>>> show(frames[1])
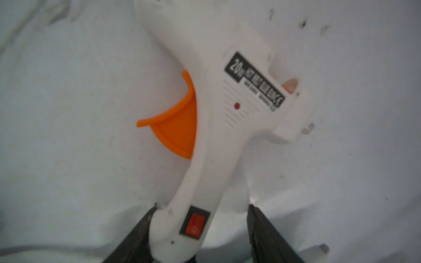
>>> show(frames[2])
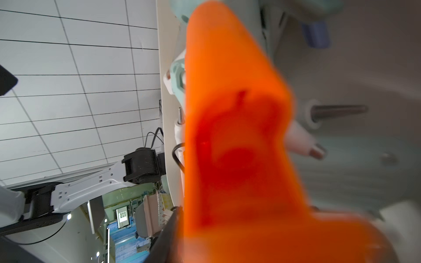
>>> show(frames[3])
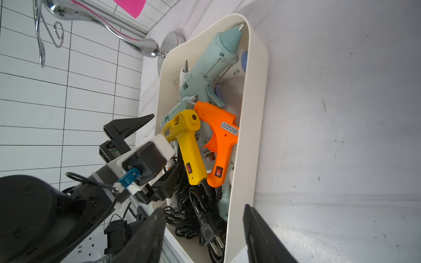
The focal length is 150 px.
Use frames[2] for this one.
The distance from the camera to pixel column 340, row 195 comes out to 10.1 cm.
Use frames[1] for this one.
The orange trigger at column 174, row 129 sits 7.8 cm from the camera.
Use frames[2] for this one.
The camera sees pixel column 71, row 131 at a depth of 55.9 cm.
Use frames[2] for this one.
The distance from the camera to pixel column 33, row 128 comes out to 50.0 cm.
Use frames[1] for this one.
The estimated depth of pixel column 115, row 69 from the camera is 7.7 cm.
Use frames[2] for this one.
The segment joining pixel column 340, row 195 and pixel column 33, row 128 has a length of 78.7 cm.
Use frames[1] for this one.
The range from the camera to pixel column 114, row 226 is 9.8 cm.
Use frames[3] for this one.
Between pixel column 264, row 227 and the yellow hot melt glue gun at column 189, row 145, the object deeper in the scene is the yellow hot melt glue gun at column 189, row 145.
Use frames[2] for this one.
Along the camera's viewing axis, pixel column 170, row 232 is 7.1 cm out.
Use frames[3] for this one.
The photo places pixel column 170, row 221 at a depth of 28.7 cm.
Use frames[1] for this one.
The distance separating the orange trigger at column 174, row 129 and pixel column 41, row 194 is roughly 9.1 cm.
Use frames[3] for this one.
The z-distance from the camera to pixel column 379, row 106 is 15.3 cm.
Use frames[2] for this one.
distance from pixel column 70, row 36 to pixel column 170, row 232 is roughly 59.5 cm
